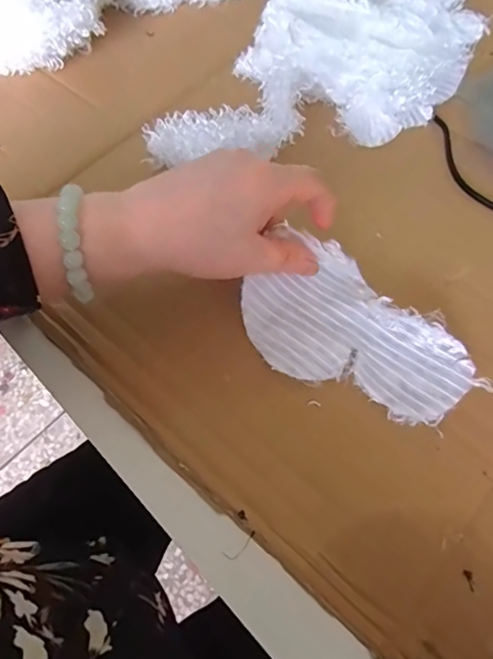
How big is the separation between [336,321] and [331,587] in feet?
0.47

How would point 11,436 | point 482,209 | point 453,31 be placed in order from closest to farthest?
1. point 482,209
2. point 453,31
3. point 11,436

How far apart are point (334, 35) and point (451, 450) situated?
1.015ft

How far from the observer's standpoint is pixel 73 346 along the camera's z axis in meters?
0.30

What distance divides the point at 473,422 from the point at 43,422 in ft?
3.37

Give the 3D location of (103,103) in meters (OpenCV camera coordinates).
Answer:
(-0.140, -0.221, 0.458)

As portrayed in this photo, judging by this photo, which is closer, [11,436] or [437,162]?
[437,162]

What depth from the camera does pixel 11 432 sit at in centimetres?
109.5

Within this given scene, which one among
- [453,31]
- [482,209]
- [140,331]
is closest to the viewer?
[140,331]

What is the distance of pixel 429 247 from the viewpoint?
1.105 feet

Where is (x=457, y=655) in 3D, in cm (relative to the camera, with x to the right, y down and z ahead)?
(9.8, 15.1, 23.3)

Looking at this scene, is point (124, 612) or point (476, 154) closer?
point (124, 612)

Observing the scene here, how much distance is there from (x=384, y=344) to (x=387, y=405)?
0.122ft

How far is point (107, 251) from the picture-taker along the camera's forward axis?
0.24 metres

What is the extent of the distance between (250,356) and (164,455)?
76mm

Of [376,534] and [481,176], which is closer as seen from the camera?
[376,534]

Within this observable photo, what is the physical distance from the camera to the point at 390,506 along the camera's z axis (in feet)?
0.85

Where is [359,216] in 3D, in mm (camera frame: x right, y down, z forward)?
(81, -81, 342)

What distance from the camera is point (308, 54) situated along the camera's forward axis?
1.190 ft

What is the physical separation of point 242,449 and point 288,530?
0.155 feet

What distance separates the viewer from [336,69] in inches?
14.57

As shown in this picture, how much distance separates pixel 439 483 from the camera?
0.27m

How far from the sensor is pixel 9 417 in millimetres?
1109
